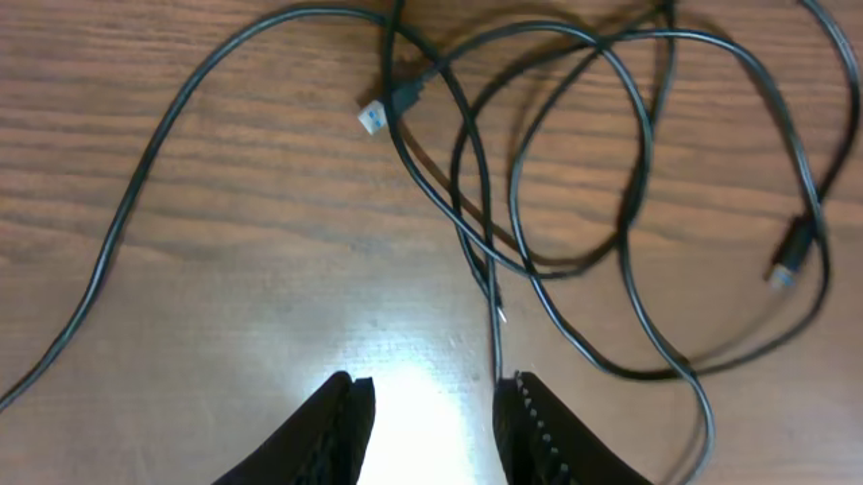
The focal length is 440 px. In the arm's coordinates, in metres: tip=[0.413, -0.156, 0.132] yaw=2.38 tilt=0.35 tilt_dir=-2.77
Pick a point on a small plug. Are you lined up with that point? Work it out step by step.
Small plug: pixel (405, 97)
Going straight down, the gripper lands at: (393, 269)
Error right in the picture ≈ 0.005 m
Error up in the picture ≈ 0.086 m
Picture right, in the arm's axes = (cos(yaw), sin(yaw)) = (cos(2.38), sin(2.38)) = (-0.724, 0.690)
Picture up, in the arm's axes = (-sin(yaw), cos(yaw)) = (-0.690, -0.724)
Move = error right · picture right + error up · picture up = 0.005 · (-0.724, 0.690) + 0.086 · (-0.690, -0.724) = (-0.063, -0.059) m
Target = tip + move = (0.413, -0.156) + (-0.063, -0.059) = (0.350, -0.215) m
Distance to move = √((-0.063)² + (-0.059)²) = 0.086 m
Lined up (within 0.02 m)? 0.086 ≥ 0.02, so no
